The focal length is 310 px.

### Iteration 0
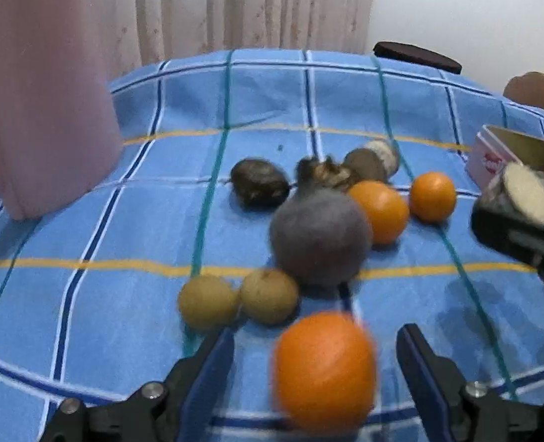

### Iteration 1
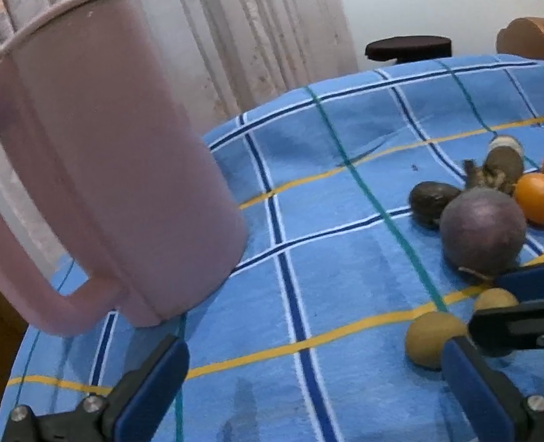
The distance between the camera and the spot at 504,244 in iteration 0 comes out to 10 centimeters.
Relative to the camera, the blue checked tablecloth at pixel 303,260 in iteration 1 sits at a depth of 20 centimeters.
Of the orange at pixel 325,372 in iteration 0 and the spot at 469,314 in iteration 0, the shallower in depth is the orange at pixel 325,372 in iteration 0.
